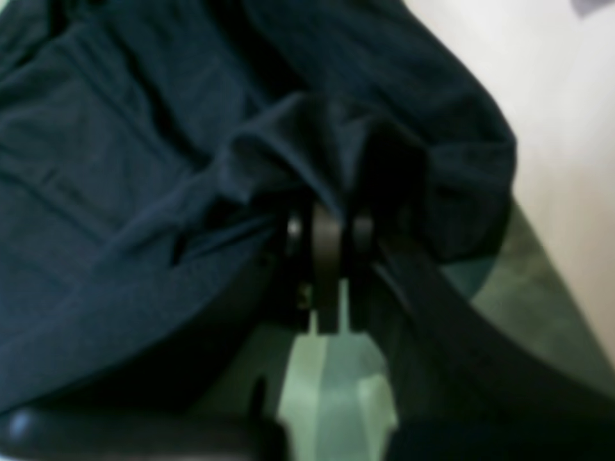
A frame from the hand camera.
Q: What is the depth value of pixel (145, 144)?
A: Roughly 19.1 cm
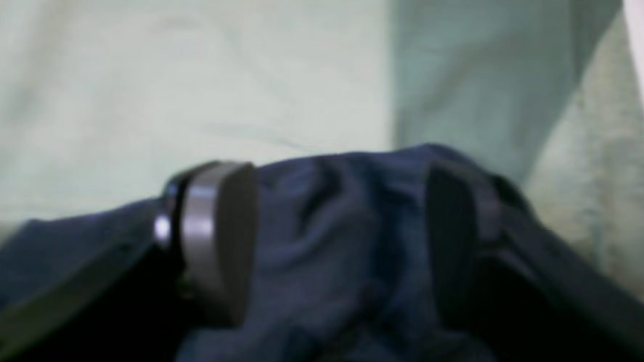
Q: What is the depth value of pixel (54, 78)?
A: Roughly 20.2 cm
